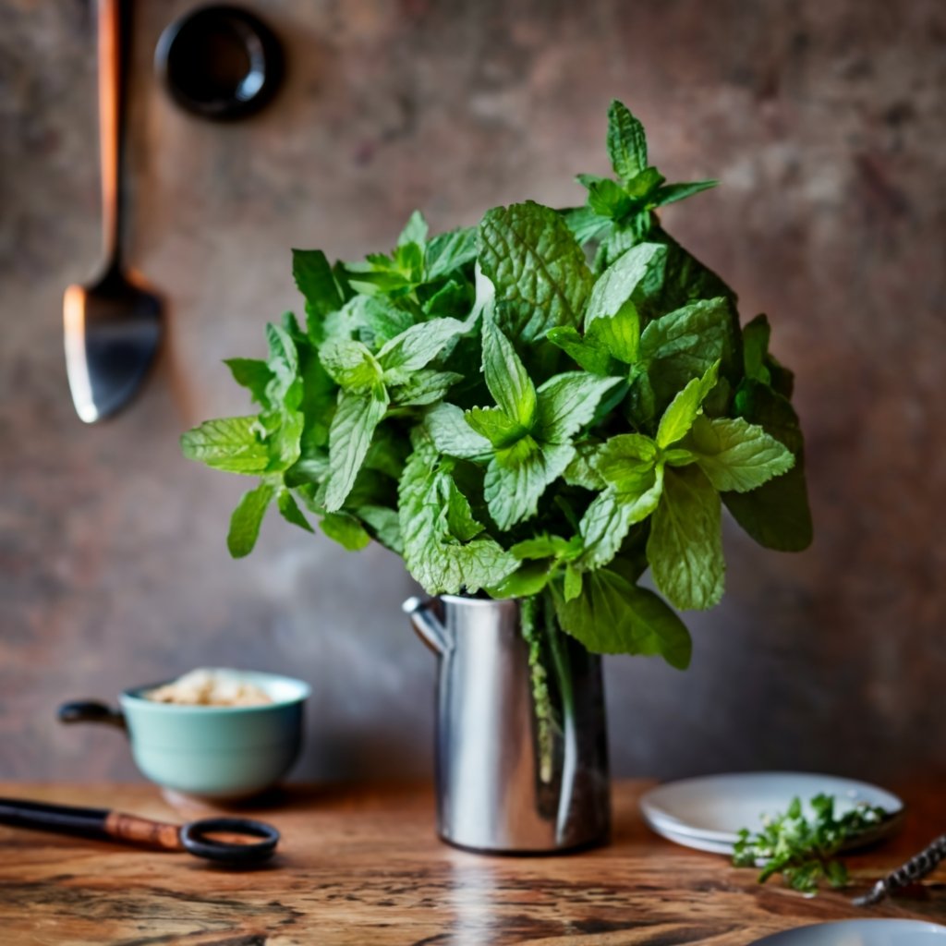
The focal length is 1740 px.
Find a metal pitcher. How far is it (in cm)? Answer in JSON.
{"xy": [515, 732], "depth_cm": 92.5}
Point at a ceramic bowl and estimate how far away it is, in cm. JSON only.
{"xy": [208, 736], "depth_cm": 99.3}
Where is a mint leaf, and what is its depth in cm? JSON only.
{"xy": [782, 493], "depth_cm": 90.5}
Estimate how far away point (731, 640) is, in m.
1.11
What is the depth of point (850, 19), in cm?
110.7
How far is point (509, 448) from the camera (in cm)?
84.4
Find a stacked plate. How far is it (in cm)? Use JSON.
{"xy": [750, 804], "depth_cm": 101.4}
